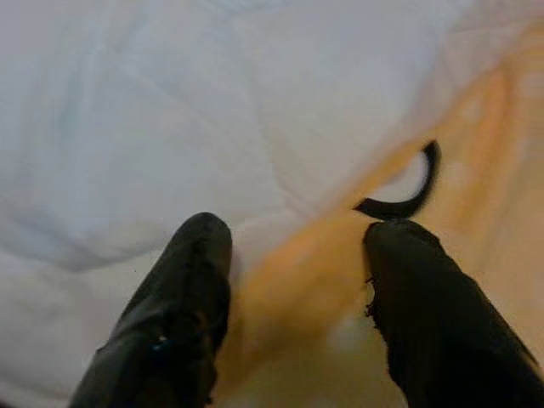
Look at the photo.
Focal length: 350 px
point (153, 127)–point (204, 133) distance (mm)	18
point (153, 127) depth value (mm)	125
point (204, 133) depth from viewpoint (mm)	127
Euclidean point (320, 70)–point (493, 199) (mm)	83
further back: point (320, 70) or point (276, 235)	point (320, 70)
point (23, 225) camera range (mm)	115
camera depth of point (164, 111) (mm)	127
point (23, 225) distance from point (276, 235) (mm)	84
